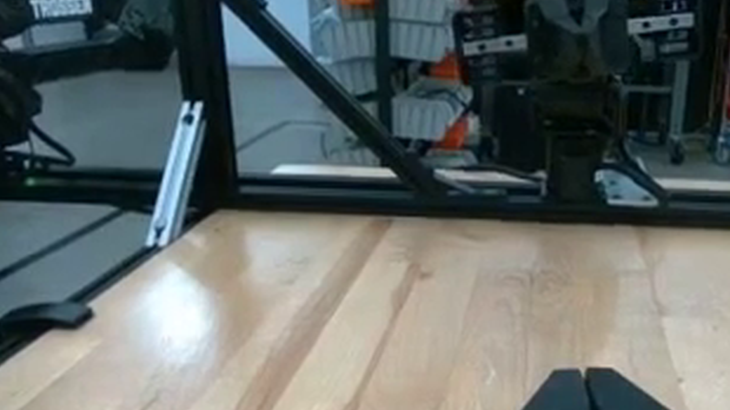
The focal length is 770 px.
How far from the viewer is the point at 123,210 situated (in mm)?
842

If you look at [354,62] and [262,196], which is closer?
[262,196]

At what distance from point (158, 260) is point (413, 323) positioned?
24.6cm

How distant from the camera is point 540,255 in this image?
0.640 m

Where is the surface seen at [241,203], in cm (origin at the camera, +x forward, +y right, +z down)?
(80.0, -11.9, 0.1)

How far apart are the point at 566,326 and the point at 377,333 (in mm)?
129

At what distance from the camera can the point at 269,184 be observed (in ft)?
2.755

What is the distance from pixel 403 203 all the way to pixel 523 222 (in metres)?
0.120

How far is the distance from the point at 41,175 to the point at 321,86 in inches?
12.95

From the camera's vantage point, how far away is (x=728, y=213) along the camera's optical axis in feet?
2.251

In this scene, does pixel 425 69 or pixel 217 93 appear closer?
pixel 217 93

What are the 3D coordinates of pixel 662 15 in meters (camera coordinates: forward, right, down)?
(0.544, 0.219, -0.140)

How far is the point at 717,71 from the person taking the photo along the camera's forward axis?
13.920 feet

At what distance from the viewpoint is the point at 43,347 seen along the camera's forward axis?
0.523m

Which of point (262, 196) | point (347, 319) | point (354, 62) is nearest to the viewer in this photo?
point (347, 319)

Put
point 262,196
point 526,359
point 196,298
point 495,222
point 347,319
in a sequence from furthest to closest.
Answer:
1. point 262,196
2. point 495,222
3. point 196,298
4. point 347,319
5. point 526,359

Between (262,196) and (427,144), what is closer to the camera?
(262,196)

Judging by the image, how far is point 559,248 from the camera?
65.7 centimetres

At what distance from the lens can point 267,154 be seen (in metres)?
4.060

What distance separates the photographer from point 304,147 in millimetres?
4047

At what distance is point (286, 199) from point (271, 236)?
0.273 feet

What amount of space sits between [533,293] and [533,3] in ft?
0.689

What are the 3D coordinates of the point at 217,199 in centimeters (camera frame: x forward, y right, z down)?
(79.7, -14.1, -0.4)
